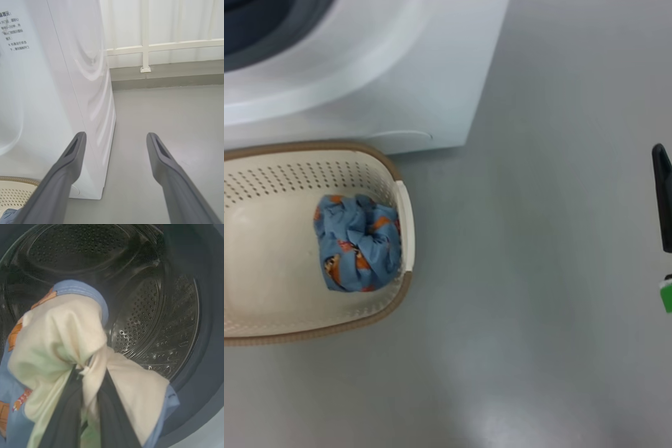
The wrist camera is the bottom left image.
The distance between the lens and the spot at (217, 412) is 20 cm.
The spot at (195, 435) lies at a distance from the spot at (203, 419) of about 3 cm.
Relative to the camera, the spot at (217, 399) sits at a depth of 20 cm.
The segment joining the spot at (197, 427) and the spot at (217, 399) has a length of 5 cm.
In camera coordinates, the spot at (197, 427) has a depth of 21 cm.
From the lens, the spot at (195, 435) is about 21 cm away.
